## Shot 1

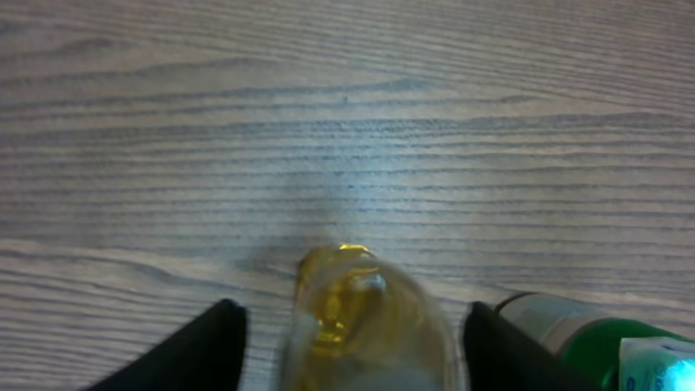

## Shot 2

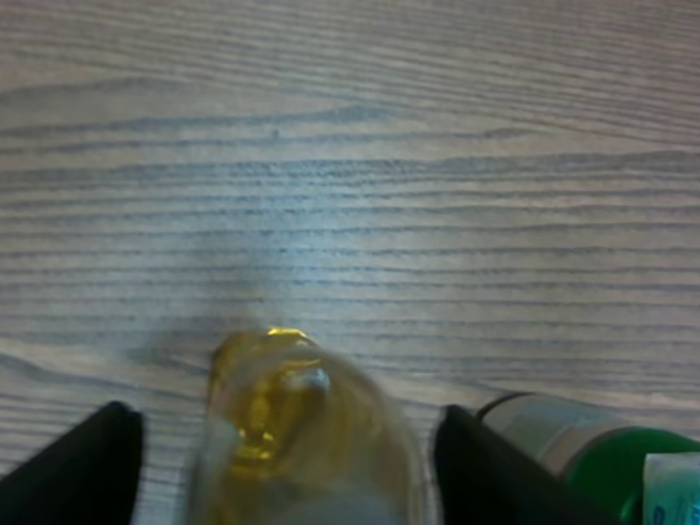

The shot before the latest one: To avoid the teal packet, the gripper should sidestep left.
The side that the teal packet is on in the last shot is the right.
